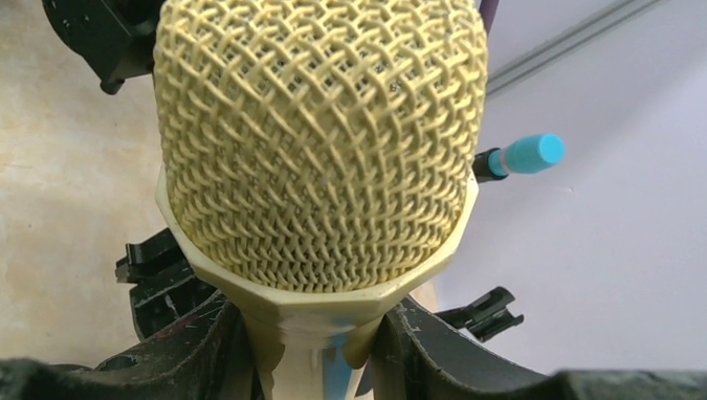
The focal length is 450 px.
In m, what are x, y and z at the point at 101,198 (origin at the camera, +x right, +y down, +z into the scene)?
(-0.216, -0.001, 0.374)

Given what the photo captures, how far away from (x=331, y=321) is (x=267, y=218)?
1.06 inches

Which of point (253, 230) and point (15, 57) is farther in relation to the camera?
point (15, 57)

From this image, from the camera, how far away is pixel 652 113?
0.72m

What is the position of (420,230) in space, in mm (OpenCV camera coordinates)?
(11, 5, 79)

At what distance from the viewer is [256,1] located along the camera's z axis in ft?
0.21

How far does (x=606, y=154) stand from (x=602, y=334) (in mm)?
281

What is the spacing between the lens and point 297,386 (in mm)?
113

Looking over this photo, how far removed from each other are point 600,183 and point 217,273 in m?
0.77

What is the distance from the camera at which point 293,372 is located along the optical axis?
108 mm

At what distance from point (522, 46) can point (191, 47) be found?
2.894 feet

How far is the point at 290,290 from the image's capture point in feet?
0.26

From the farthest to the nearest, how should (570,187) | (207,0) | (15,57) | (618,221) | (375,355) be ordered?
(570,187) → (618,221) → (15,57) → (375,355) → (207,0)

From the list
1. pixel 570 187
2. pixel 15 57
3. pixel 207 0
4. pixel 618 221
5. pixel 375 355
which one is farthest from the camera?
pixel 570 187

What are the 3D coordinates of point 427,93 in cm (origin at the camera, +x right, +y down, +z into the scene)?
(1.1, -1.5, 6.6)

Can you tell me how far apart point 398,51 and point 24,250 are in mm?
352

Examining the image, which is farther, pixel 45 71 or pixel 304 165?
pixel 45 71

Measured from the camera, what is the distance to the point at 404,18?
0.07 meters

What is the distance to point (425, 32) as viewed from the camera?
0.07 meters

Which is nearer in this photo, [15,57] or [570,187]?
[15,57]

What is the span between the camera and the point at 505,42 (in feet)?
2.73

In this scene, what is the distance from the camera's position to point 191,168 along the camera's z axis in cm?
7.2

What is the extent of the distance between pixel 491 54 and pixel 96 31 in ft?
2.50
